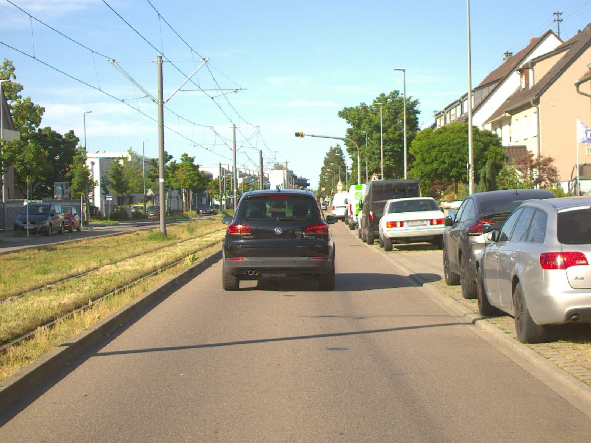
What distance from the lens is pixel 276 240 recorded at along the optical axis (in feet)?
64.5

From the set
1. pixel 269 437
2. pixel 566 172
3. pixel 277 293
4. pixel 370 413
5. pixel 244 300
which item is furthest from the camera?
pixel 566 172

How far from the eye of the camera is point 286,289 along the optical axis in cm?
2085

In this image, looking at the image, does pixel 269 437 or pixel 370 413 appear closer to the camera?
pixel 269 437

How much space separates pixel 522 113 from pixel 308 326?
2348 inches

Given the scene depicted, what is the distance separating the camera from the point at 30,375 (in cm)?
1039

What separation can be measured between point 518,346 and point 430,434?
5043mm

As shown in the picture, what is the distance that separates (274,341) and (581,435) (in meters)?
5.59

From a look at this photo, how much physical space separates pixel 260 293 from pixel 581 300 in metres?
8.80

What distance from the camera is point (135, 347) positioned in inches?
511

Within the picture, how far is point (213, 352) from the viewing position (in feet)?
42.2

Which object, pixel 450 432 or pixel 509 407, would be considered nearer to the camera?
pixel 450 432

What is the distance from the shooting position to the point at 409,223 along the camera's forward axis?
33899 mm

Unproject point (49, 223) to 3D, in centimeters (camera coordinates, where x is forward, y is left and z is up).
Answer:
(6437, 1251, -8)

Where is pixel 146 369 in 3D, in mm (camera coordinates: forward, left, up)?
(11253, 1328, -1306)

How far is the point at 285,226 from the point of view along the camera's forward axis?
64.7 ft

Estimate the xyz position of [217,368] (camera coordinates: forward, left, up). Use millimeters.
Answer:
(11337, 703, -1305)

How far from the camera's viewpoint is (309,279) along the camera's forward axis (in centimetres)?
2023

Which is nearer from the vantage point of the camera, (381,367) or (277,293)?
(381,367)

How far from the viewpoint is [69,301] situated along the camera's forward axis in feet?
60.2

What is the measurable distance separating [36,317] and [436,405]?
25.4ft

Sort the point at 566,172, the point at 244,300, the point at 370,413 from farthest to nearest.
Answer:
the point at 566,172, the point at 244,300, the point at 370,413

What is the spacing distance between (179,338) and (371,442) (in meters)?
6.06
